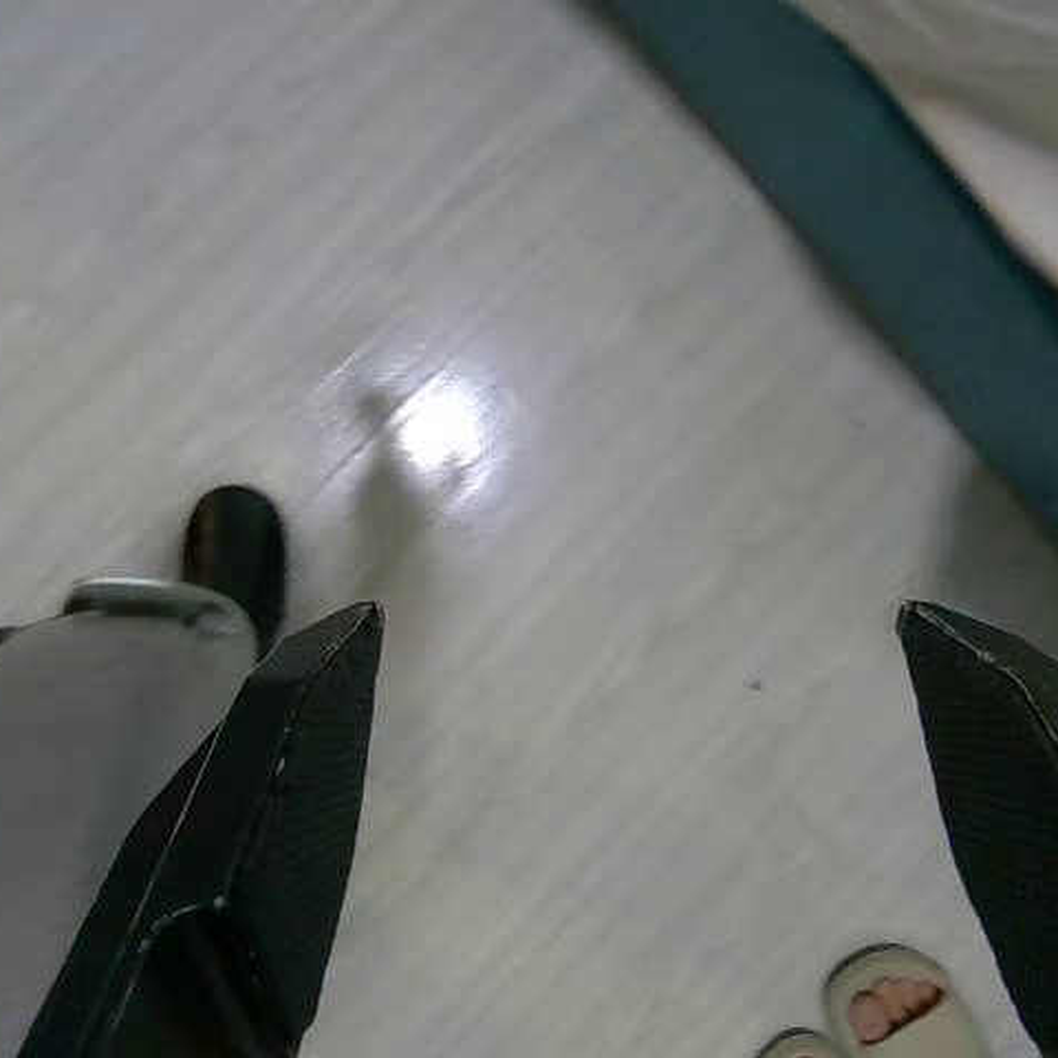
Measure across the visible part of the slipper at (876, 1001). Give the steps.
Real size: about 12.0 cm
Endpoints: (825, 1001), (962, 1001)
Apparent size = 962 - 825 = 137 px
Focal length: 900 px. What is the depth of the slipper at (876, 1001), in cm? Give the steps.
Depth = focal length * real size / apparent size = 900 * 12.0 / 137 = 78.8 cm
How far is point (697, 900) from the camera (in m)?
0.740
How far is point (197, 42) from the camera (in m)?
0.590
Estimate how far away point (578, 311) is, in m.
0.669
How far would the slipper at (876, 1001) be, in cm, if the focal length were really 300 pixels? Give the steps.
Depth = focal length * real size / apparent size = 300 * 12.0 / 137 = 26.3 cm
